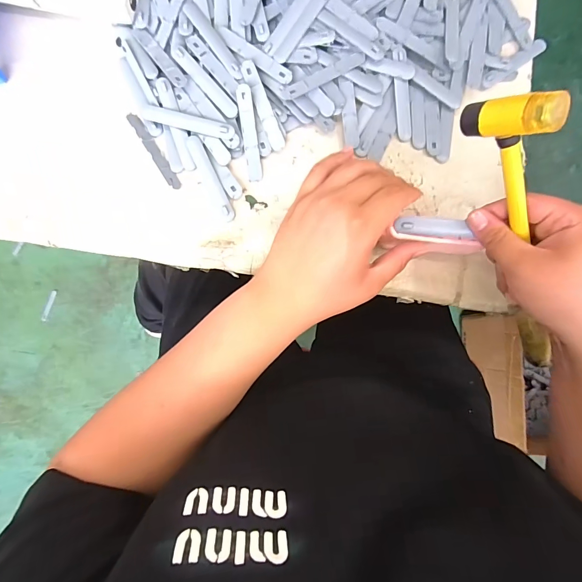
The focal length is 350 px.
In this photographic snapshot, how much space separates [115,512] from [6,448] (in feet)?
3.564

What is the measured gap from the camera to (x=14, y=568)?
219 millimetres

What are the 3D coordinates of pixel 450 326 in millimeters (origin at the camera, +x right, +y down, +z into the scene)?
(247, 55, 547)

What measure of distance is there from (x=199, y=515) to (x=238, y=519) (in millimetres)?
23

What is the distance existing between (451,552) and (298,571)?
101mm

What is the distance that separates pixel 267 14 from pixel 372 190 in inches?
10.07

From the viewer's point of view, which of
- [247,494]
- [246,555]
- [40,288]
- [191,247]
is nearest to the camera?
[246,555]

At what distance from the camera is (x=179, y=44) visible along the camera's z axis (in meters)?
0.362

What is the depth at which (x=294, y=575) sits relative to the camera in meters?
0.191

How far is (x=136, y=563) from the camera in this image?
19.5 centimetres

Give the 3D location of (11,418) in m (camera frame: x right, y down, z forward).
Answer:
(-0.811, 0.370, 1.025)

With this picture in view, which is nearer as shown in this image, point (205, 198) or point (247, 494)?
point (247, 494)

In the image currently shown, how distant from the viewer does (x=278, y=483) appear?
23.9cm

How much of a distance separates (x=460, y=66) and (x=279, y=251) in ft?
0.964

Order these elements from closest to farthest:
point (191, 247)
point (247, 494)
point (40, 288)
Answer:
point (247, 494), point (191, 247), point (40, 288)

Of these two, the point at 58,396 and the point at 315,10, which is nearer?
the point at 315,10

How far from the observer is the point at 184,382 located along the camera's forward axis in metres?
0.286

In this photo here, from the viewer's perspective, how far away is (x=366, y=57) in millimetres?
364

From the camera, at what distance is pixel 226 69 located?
0.360m

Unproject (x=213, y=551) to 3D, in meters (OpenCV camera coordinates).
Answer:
(-0.043, 0.144, 0.196)

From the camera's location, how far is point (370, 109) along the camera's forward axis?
1.220ft

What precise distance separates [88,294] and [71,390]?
1.007ft

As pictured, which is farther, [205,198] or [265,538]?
[205,198]
